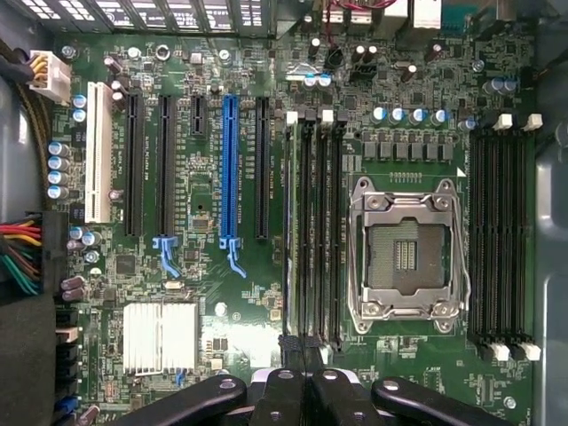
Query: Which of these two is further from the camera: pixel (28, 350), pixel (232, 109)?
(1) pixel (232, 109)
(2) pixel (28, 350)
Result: 1
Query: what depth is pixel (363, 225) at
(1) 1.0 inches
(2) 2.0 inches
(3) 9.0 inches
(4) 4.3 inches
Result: 3
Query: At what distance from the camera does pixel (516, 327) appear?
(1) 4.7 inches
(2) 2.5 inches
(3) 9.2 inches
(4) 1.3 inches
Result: 3
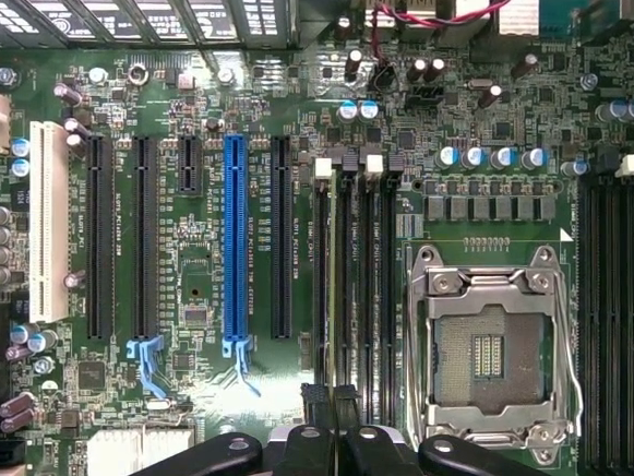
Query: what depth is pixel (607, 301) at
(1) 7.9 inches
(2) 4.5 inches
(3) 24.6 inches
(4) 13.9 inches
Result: 1
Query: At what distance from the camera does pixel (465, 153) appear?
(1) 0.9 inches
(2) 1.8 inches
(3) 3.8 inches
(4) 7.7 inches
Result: 4
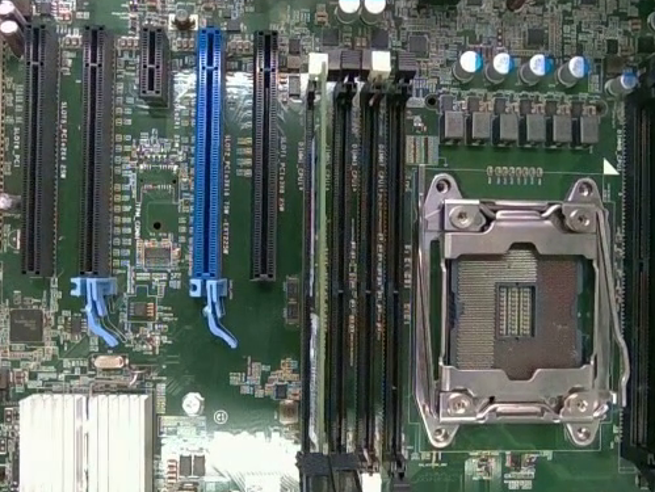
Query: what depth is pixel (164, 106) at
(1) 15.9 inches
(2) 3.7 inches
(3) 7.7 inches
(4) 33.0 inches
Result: 3
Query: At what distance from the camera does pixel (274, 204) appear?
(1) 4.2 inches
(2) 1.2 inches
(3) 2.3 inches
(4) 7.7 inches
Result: 4
